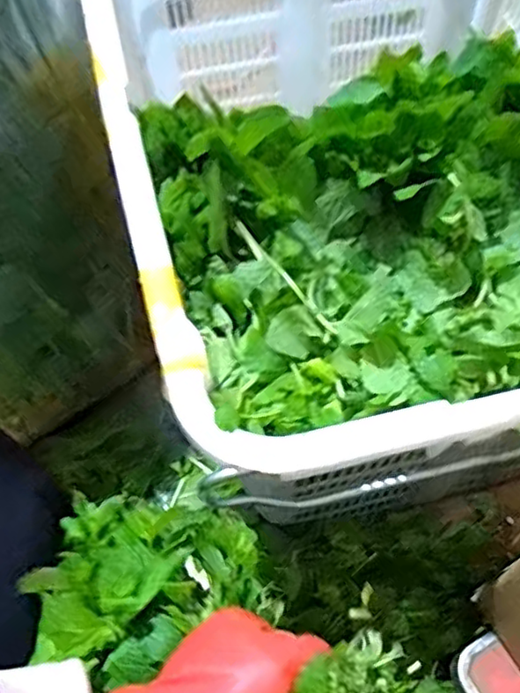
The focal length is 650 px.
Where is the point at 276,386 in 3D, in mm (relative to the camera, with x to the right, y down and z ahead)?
(14, 34, 491)

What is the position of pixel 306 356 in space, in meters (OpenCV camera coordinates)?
(0.037, 0.012, 0.507)

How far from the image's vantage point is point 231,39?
90.7cm

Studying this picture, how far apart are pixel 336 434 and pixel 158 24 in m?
0.63

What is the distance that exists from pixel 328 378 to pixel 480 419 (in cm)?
12.0

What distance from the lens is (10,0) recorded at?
0.54m

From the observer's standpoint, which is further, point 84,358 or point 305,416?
point 84,358

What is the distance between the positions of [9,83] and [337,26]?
0.50m

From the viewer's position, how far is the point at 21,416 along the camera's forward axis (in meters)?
0.71

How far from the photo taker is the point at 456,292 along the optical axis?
525 mm

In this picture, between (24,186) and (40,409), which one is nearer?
(24,186)

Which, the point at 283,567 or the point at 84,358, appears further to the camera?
the point at 84,358

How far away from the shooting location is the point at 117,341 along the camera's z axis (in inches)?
28.45

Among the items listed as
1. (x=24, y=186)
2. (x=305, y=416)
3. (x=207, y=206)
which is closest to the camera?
(x=305, y=416)

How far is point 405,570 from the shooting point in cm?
66.4

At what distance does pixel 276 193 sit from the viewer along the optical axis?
52.7 cm

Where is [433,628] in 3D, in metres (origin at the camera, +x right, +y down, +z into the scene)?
(0.177, 0.287, 0.606)

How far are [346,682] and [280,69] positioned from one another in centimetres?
80.2

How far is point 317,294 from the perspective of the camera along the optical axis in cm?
53.5

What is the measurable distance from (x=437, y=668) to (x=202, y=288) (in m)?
0.43

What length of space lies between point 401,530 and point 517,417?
0.33 metres

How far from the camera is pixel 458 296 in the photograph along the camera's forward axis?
525 millimetres

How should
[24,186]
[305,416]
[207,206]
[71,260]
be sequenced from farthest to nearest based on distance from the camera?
1. [71,260]
2. [24,186]
3. [207,206]
4. [305,416]
